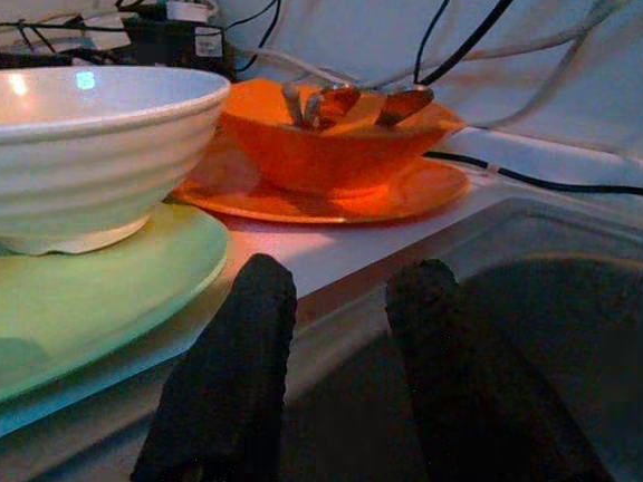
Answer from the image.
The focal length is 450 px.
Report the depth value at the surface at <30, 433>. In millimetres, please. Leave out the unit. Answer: 111
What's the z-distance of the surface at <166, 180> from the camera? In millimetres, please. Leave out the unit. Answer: 186
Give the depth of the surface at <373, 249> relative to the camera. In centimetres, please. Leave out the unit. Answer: 24.3
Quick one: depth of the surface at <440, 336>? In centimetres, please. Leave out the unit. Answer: 7.6
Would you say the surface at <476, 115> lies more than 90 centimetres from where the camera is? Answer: No
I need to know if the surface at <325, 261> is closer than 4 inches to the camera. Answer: No
